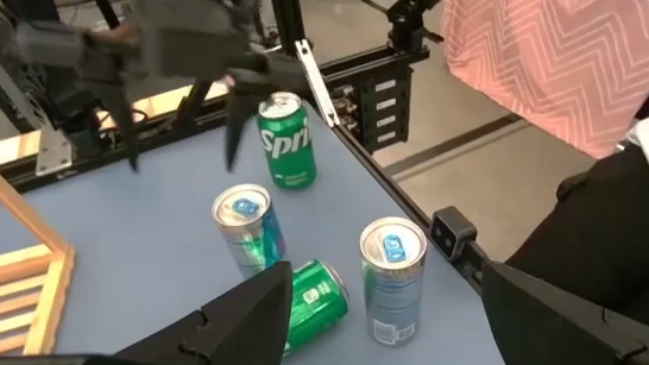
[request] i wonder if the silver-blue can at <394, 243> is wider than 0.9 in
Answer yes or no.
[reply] Yes.
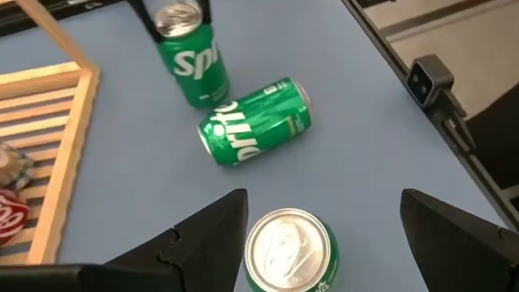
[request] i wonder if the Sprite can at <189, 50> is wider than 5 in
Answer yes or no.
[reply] No.
